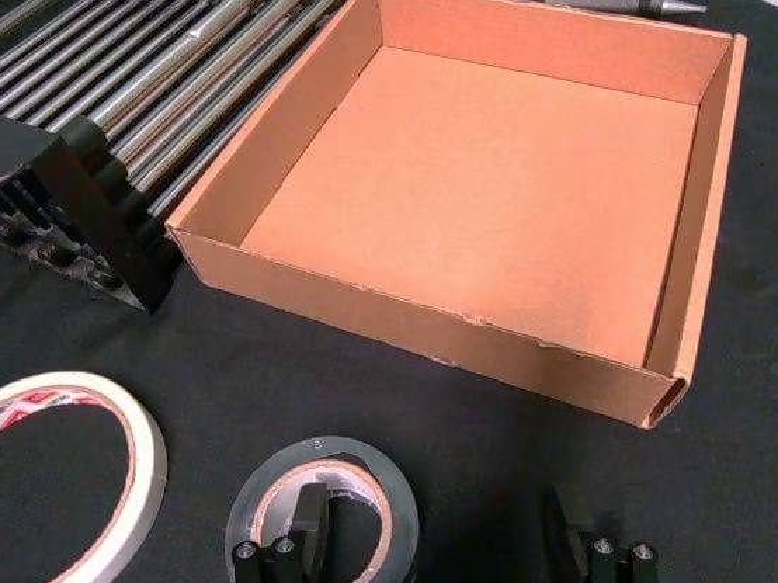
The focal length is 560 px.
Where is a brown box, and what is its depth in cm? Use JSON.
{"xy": [478, 181], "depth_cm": 27.4}
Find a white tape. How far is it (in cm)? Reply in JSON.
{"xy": [6, 406], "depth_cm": 21.3}
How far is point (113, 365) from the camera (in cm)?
23.0
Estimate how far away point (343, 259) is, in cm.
25.3
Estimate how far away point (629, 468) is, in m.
0.195
